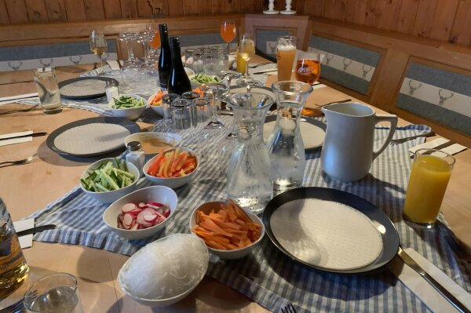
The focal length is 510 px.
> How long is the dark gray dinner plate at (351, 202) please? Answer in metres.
approximately 0.268 metres
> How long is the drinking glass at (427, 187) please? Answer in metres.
approximately 0.151 metres
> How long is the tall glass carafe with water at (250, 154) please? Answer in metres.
approximately 0.234 metres
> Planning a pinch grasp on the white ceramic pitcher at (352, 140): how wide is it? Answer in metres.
approximately 0.172 metres
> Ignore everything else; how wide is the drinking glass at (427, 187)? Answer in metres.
approximately 0.072 metres
